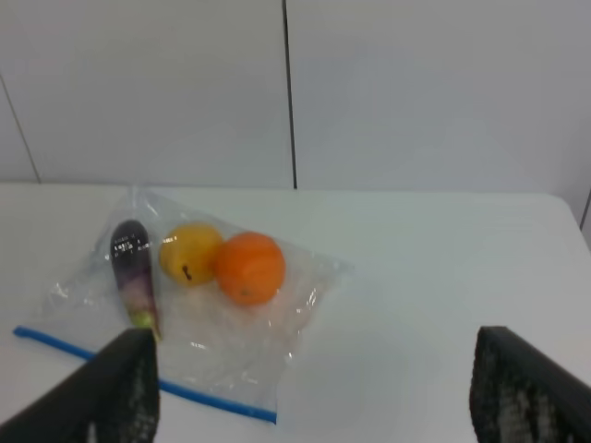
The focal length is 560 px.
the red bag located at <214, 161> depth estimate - not found
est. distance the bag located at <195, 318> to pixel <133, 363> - 20.0 inches
